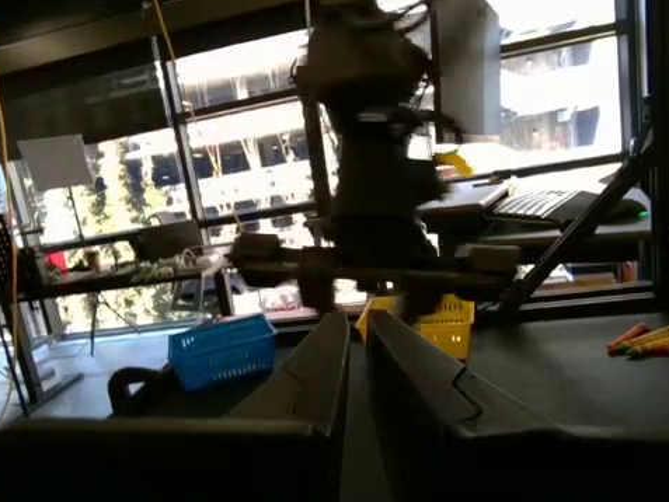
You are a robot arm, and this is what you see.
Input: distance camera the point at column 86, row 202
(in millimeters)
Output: The camera is 3310 mm from the point at column 86, row 202.
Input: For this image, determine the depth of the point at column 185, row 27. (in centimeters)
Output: That's 299.3 cm.
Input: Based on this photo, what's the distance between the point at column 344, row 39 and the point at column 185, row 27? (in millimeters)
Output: They're about 3211 mm apart.
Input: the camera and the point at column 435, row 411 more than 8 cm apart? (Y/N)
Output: N
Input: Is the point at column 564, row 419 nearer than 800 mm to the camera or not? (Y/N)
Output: Y
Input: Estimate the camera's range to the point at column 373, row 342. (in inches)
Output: Around 3.5 in.
